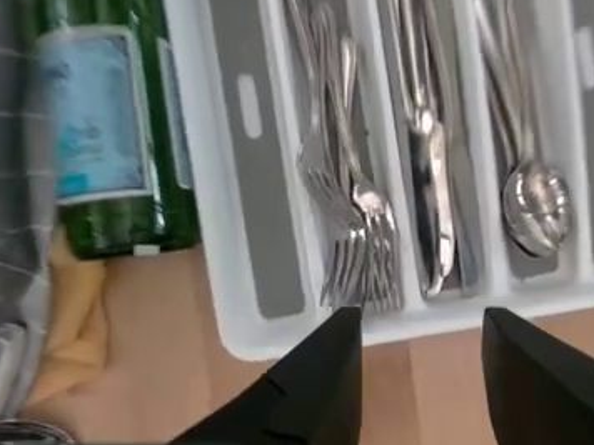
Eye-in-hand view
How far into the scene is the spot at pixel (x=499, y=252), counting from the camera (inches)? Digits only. 13.5
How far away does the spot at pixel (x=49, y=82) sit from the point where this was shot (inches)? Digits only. 12.7
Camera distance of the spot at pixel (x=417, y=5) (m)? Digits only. 0.358
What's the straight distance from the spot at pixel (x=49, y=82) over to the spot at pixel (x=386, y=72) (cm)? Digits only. 20.0
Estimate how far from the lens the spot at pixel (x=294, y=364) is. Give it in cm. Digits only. 7.8
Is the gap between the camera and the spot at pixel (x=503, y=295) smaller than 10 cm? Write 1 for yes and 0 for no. 0
